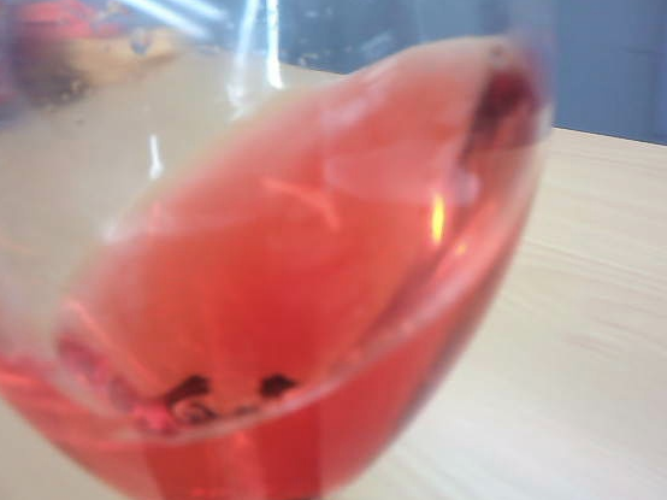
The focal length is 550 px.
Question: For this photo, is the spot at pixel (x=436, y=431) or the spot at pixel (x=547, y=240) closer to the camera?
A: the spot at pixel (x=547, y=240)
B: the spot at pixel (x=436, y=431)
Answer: B

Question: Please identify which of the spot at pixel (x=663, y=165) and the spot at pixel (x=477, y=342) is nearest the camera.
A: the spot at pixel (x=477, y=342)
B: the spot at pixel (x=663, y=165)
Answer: A

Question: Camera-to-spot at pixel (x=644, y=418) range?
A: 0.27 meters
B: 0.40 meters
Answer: A

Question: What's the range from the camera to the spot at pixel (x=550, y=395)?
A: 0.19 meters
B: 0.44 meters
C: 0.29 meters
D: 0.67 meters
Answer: C

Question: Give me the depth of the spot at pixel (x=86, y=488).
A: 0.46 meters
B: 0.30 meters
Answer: B

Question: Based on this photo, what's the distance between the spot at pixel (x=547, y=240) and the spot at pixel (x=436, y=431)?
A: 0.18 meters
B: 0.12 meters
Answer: A

